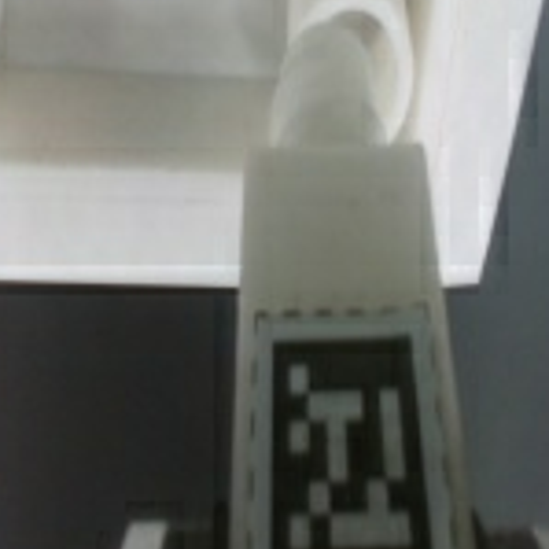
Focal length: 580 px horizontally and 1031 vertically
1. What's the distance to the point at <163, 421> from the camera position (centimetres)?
26.0
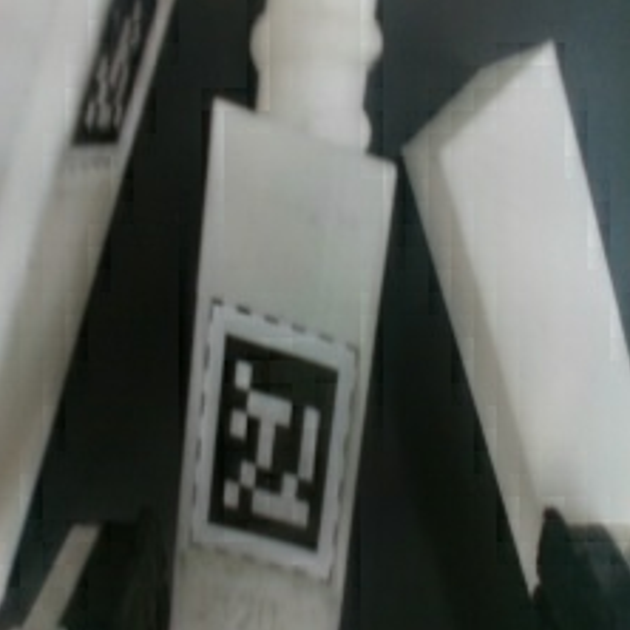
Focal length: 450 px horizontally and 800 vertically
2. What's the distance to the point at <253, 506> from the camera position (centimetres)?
8.1
